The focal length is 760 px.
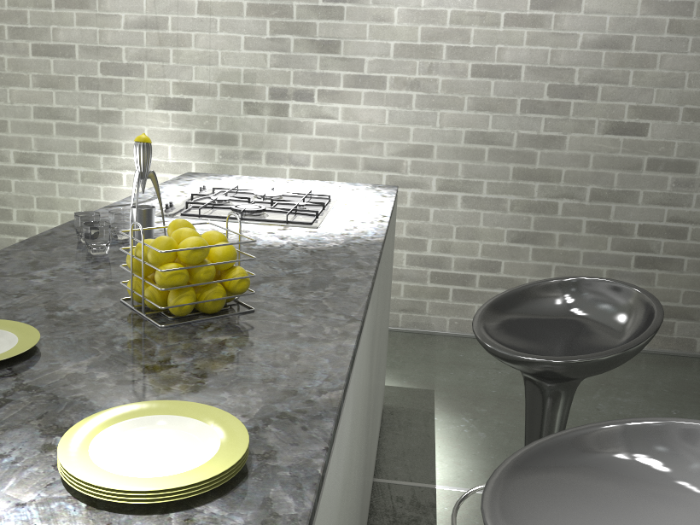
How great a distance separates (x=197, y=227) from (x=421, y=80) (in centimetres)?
219

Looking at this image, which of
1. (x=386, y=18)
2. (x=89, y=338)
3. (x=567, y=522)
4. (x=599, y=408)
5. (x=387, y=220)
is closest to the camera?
(x=567, y=522)

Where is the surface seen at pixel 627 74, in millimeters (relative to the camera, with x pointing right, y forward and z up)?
(1416, 3881, 961)

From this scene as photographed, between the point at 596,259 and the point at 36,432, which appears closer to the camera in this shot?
the point at 36,432

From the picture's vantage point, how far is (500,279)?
4.21 m

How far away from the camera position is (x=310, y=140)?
13.5 ft

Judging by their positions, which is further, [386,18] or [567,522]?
[386,18]

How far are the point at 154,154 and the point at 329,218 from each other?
2.18 m

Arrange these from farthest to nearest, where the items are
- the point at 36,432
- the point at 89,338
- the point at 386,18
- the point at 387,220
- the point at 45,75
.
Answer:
the point at 45,75
the point at 386,18
the point at 387,220
the point at 89,338
the point at 36,432

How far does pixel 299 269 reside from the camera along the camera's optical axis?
177 cm

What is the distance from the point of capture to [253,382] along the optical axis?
3.71ft

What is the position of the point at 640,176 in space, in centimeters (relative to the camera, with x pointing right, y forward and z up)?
(152, 400, 45)

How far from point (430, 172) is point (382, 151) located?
0.28 m

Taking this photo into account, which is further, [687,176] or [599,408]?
[687,176]

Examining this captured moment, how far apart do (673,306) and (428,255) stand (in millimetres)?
1348

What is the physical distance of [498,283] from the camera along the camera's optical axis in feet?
13.8

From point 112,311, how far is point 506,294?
3.62 ft

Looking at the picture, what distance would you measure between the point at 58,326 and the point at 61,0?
3344 mm

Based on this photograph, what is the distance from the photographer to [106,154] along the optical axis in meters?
4.26

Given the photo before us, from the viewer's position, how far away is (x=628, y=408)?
3.49 metres

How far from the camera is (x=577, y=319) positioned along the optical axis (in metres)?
2.03

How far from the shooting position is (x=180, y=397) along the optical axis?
1.07m

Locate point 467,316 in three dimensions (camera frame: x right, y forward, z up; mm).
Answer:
(658, 4279, -301)
